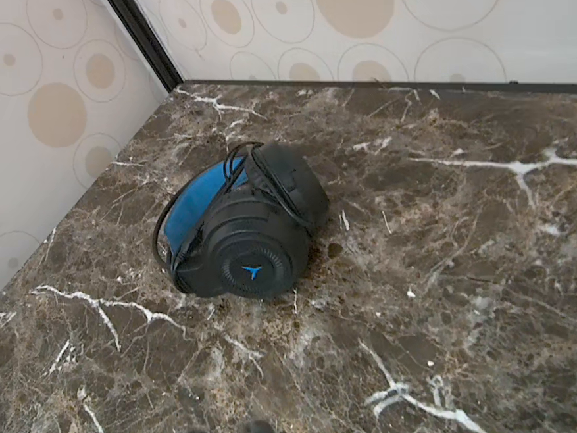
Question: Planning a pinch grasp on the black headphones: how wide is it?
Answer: Maybe 17.1 centimeters.

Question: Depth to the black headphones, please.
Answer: About 38.2 centimeters from the camera.

